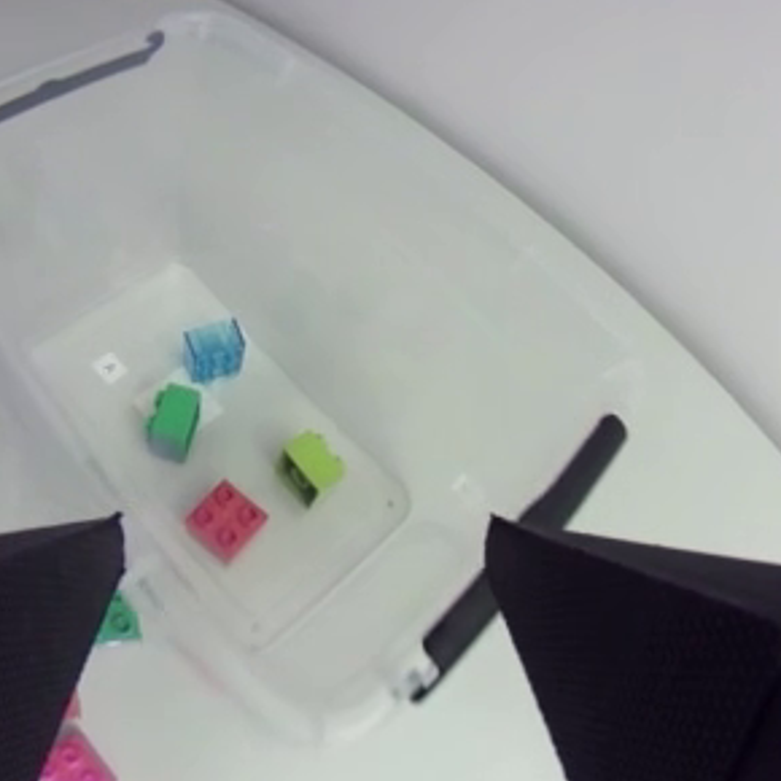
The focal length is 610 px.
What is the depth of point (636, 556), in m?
0.067
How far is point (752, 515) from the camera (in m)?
0.404
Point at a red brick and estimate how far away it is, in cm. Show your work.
Position in the image: (224, 515)
Edge pixels: (202, 497), (248, 543)
Span in the image = √((248 − 202)² + (543 − 497)²) = 65 px
Real span ≈ 3.3 cm
Depth = focal length × real span ÷ span in the image = 610 × 3.3 ÷ 65 = 31.0 cm
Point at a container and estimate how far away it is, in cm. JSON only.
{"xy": [286, 138], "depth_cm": 28.3}
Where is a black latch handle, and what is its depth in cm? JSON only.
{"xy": [574, 475], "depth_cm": 17.4}
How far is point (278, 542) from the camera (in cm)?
33.1
